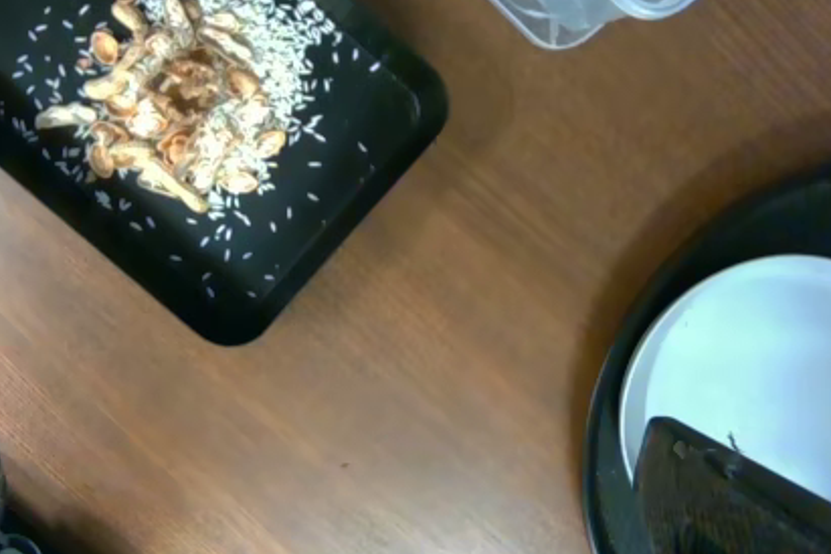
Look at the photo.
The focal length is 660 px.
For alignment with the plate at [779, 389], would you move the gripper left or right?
Right, that's it.

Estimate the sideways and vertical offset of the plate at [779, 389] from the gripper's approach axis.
It's 27.0 cm right and 18.5 cm down in the gripper's frame.

